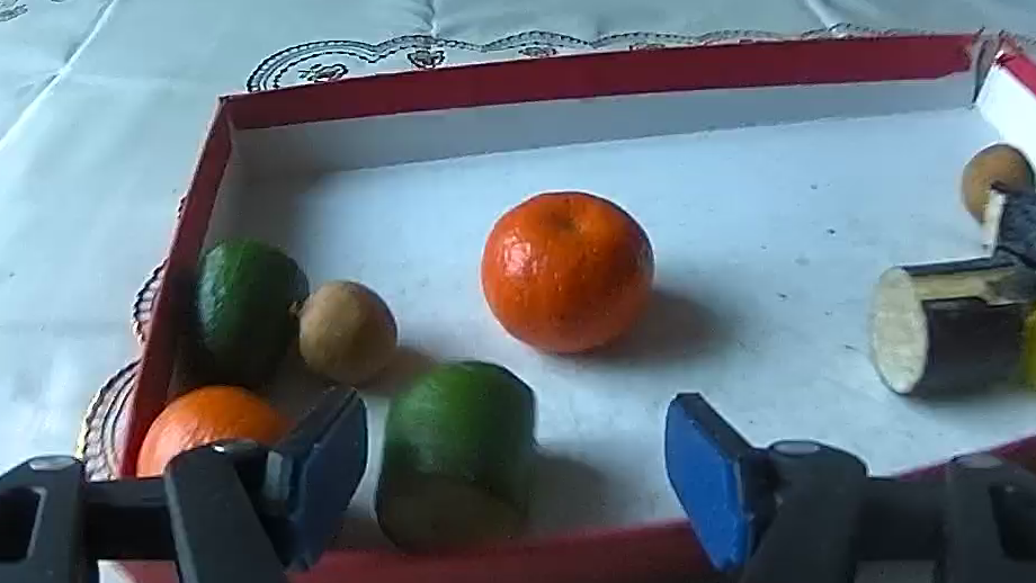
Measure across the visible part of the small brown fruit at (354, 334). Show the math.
Actual size ≈ 2.5 cm
Edges: (298, 334), (398, 334)
Size in pixels = 398 − 298 = 100 px
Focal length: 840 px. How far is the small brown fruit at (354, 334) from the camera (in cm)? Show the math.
Distance = focal length × actual size / size in pixels = 840 × 2.5 / 100 = 21.0 cm
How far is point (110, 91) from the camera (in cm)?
36.6
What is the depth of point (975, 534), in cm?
7.4
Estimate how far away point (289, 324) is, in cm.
20.7
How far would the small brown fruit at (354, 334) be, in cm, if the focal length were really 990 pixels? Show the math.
Distance = focal length × actual size / size in pixels = 990 × 2.5 / 100 = 24.8 cm
